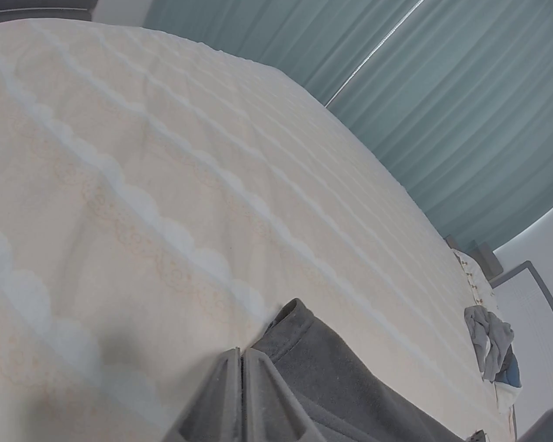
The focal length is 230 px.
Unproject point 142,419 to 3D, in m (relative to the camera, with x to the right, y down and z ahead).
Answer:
(-0.050, 0.078, 0.058)

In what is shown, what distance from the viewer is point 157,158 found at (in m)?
0.149

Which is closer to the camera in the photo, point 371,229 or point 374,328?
point 374,328

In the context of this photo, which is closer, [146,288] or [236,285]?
[146,288]

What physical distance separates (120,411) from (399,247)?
458mm

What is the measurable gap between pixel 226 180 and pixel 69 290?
141 mm

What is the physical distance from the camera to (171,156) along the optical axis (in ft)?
0.529

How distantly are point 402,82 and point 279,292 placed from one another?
158.8 centimetres

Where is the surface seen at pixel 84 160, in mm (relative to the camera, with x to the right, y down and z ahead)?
(-115, -40, 107)

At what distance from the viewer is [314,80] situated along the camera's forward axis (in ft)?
4.410

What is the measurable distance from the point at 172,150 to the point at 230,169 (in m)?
0.054

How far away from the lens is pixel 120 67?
0.200 m

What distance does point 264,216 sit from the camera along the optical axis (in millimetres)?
189

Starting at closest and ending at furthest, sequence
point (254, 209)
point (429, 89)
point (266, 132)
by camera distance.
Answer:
point (254, 209), point (266, 132), point (429, 89)

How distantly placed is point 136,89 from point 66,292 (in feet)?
0.709

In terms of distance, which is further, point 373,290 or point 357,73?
point 357,73

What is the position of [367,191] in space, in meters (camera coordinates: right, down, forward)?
(0.203, -0.068, 0.498)

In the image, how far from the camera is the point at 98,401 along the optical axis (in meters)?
0.052

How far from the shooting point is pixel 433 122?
125.4 centimetres

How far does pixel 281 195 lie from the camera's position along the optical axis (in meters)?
0.230

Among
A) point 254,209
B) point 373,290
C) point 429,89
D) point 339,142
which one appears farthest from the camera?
point 429,89

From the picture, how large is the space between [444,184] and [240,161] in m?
1.705

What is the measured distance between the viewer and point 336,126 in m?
0.876
